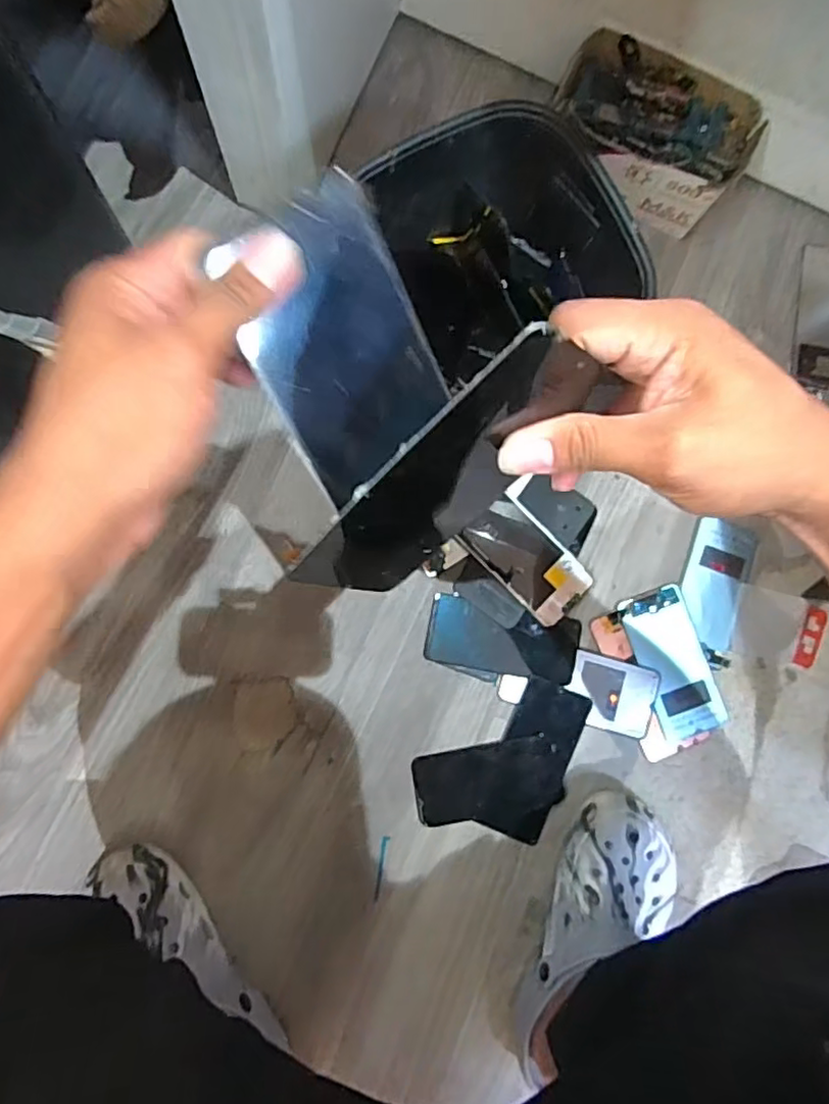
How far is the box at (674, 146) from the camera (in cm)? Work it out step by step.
Edges: (560, 82), (742, 173)
Physical size ≈ 21.3 cm
Size in pixels = √((742 - 560)² + (173 - 82)²) = 203 px
Focal length ≈ 630 px
Depth = focal length · physical size / size in pixels = 630 · 21.3 / 203 = 66.1 cm
